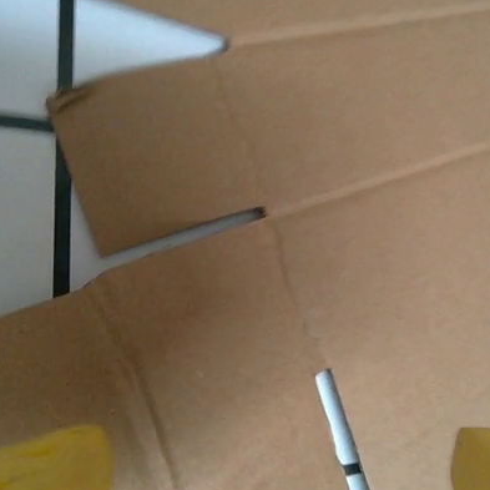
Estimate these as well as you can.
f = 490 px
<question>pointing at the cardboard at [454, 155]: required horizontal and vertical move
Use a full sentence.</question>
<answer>Centering the claw on the cardboard at [454, 155] means moving it 2.6 in right and 1.2 in up.</answer>
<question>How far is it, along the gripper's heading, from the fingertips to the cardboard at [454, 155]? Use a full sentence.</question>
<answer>In the gripper's forward direction, the gap from the tips to the cardboard at [454, 155] measures 4.5 in.</answer>
